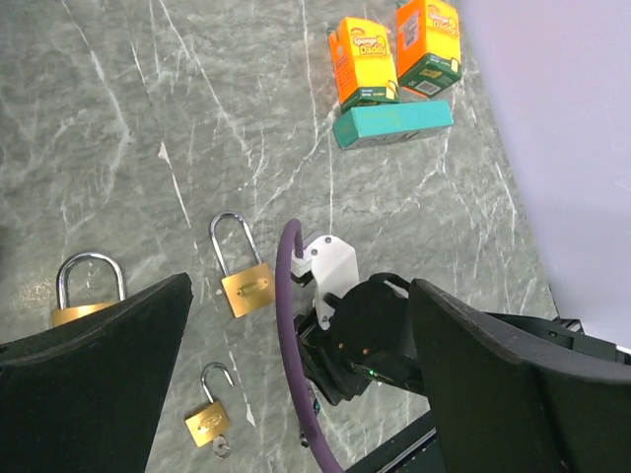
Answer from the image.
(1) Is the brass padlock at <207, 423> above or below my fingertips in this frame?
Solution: below
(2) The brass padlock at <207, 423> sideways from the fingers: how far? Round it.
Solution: 4 inches to the left
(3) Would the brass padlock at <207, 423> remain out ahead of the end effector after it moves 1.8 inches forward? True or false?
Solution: false
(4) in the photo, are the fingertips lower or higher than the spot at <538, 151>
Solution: lower
